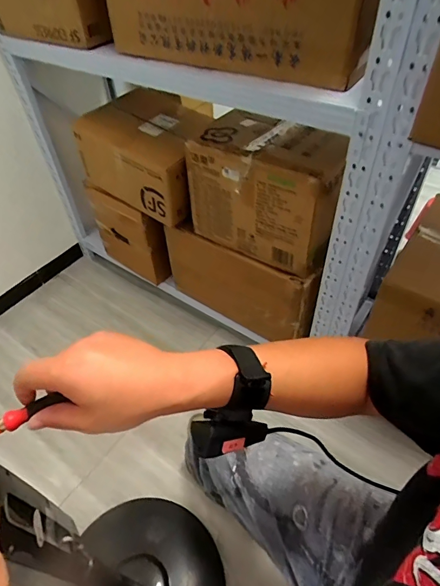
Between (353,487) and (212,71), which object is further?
(212,71)

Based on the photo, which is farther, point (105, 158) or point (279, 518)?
point (105, 158)

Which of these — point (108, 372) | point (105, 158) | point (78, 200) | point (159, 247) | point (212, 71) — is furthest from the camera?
point (78, 200)

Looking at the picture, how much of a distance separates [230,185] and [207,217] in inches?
5.73

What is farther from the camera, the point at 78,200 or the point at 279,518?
the point at 78,200

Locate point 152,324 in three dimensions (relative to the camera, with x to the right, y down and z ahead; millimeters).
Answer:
(-264, 123, 1499)

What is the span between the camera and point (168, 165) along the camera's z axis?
39.18 inches

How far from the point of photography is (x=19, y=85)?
1216 mm

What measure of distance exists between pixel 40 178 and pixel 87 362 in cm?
144.6

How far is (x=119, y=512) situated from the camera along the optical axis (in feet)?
3.25

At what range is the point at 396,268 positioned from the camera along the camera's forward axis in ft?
3.32

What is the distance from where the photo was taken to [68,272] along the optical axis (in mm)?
1703

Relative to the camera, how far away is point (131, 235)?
4.348 feet

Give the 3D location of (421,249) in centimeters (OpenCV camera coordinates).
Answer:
(49.3, -10.7, 94.3)

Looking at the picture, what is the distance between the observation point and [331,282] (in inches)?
37.82

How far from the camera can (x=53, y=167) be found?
1442 mm

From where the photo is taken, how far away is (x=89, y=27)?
35.42 inches

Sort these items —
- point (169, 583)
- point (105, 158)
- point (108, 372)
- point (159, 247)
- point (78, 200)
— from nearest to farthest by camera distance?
point (108, 372)
point (169, 583)
point (105, 158)
point (159, 247)
point (78, 200)

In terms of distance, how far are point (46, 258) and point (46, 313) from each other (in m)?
0.27

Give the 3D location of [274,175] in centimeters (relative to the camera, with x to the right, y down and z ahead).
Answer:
(12.2, -26.2, 85.4)

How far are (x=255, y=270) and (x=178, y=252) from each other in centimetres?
29.0

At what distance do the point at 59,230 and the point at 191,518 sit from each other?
1.23m

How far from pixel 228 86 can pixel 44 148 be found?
90.9 centimetres
